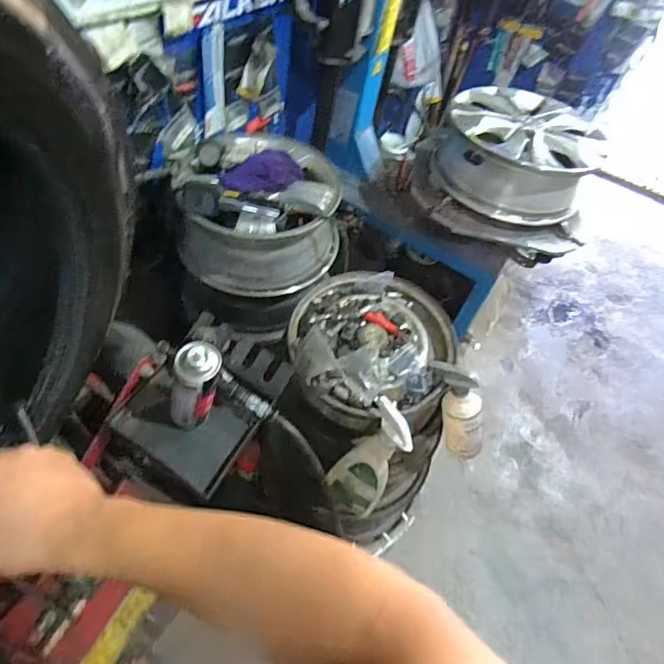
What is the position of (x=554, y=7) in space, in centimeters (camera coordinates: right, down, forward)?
(96.7, -141.7, 192.8)

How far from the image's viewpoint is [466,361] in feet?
6.283

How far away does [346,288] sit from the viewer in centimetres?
100.0

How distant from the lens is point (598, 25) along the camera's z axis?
189.0 centimetres

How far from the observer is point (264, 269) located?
115.4cm

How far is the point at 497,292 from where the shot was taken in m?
1.824

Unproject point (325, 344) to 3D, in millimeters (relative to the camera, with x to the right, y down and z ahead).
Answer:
(-16, 17, 898)

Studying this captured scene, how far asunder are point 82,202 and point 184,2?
648 millimetres

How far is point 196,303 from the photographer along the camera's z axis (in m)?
1.235

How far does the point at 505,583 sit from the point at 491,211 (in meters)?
1.118

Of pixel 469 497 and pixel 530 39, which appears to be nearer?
pixel 469 497

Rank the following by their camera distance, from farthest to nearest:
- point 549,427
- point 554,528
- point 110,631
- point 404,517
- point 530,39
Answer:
1. point 530,39
2. point 549,427
3. point 554,528
4. point 404,517
5. point 110,631

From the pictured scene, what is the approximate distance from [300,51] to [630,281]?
186.4 cm

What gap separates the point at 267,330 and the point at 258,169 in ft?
1.428

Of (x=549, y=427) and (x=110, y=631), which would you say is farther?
(x=549, y=427)

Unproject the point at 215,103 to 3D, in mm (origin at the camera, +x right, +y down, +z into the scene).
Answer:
(-310, -610, 1153)

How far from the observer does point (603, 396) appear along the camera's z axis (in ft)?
6.222

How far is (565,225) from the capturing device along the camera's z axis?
1.348 m

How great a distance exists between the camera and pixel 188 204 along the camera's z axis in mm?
1012

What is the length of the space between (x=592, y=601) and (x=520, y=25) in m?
2.208

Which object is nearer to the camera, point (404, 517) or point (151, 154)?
point (151, 154)

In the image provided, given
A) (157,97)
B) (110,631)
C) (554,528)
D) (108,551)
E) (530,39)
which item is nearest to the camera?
(108,551)

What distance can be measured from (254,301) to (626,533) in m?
1.365
